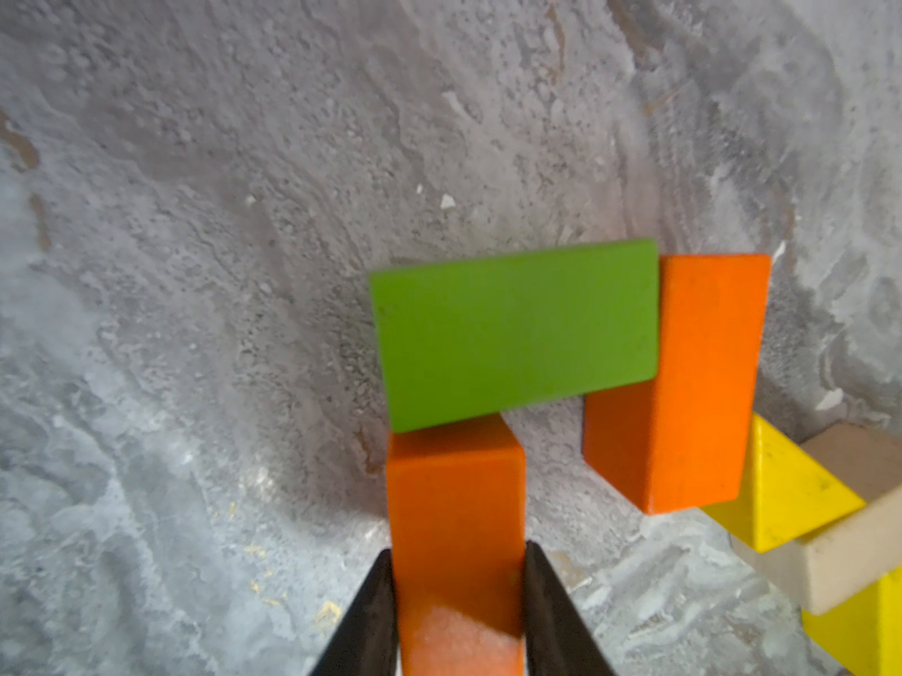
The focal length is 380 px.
[request] How far left or right of the fingertips is the yellow wedge seen at 777,486? No need to be exact.
[reply] 9cm to the right
[request] Looking at the image, how far left or right of the fingertips is the yellow brick seen at 883,614? No need to be exact.
[reply] 14cm to the right
[request] The tan brick seen at 869,514, left or right of the fingertips, and how much? No need to be exact.
[reply] 12cm to the right
[request] How much up-down offset separates the yellow wedge seen at 777,486 from the TCP's approach line in the tool frame? No need to be exact.
[reply] 1cm up
[request] What distance is the yellow brick seen at 883,614 from the camera at? No need to be exact.
[reply] About 13cm
